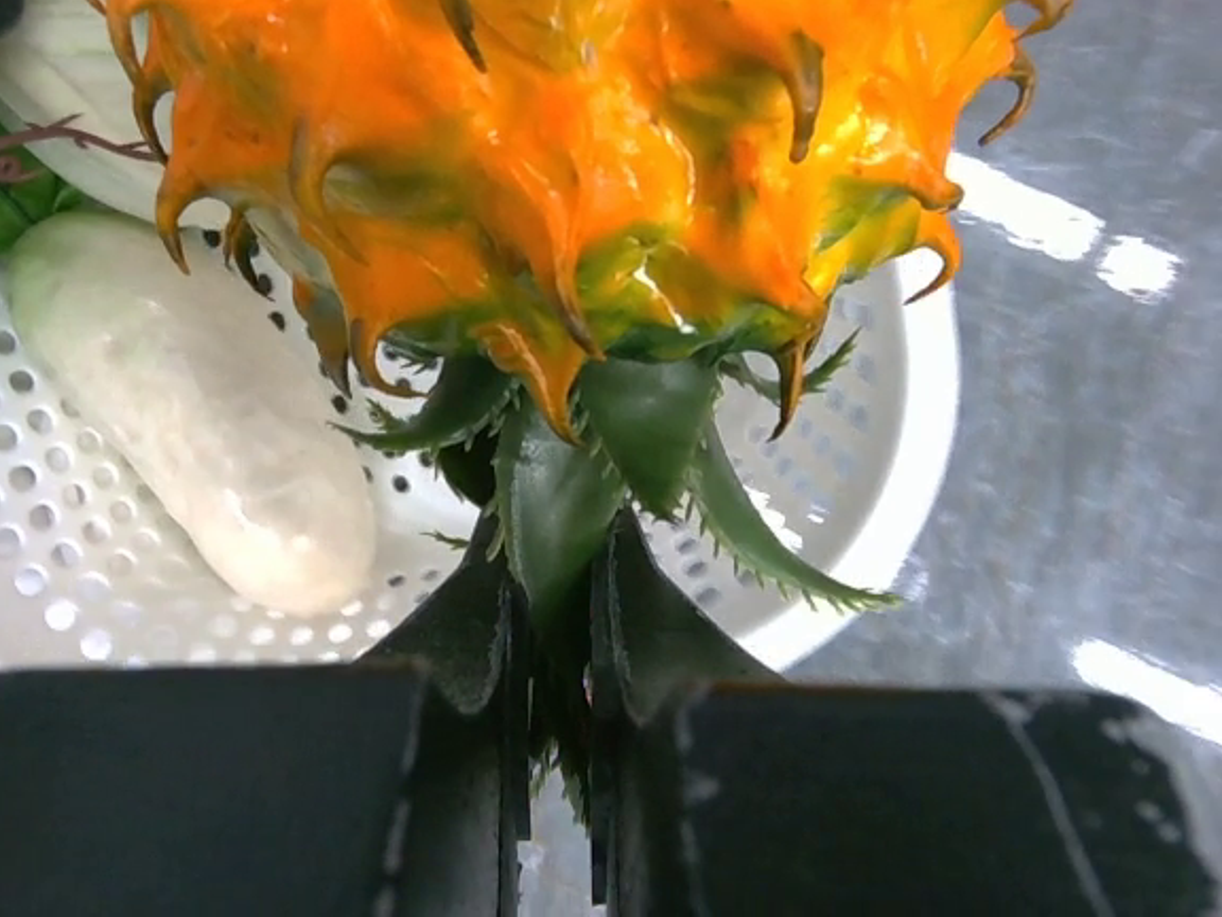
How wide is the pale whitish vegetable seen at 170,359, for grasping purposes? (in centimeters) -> 5.1 centimeters
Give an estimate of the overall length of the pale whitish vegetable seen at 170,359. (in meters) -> 0.126 meters
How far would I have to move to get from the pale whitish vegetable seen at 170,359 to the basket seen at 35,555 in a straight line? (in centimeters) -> 6.5 centimeters
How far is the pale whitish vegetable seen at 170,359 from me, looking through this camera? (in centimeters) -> 20.5 centimeters
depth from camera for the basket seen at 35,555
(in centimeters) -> 21.3 centimeters
